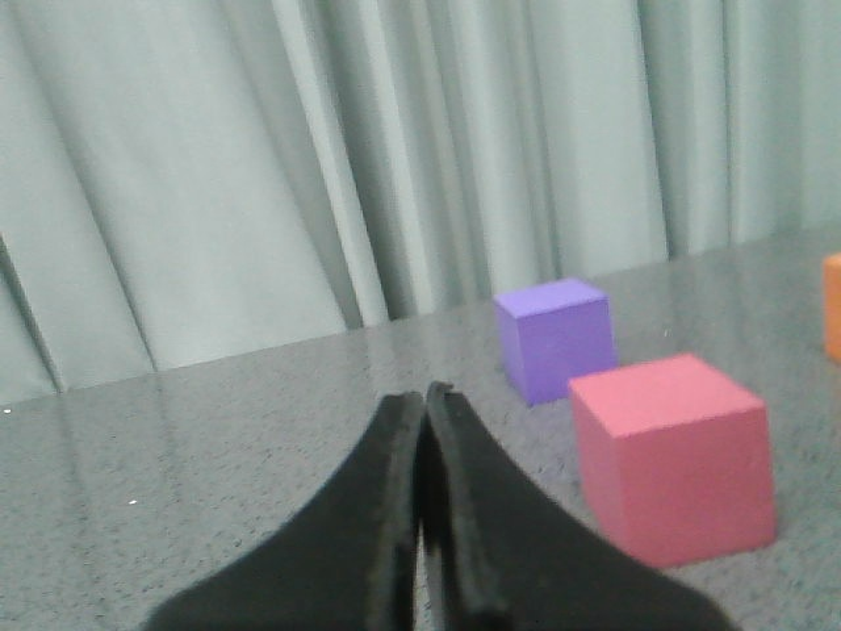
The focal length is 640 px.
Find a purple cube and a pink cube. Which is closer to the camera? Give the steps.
Purple cube: at (556, 334), depth ≈ 40.5 cm
Pink cube: at (673, 437), depth ≈ 24.1 cm
Depths: 24.1 < 40.5
Closer to the camera: pink cube
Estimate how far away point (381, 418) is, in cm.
10.2
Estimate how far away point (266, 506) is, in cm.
35.5
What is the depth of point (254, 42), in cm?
61.1
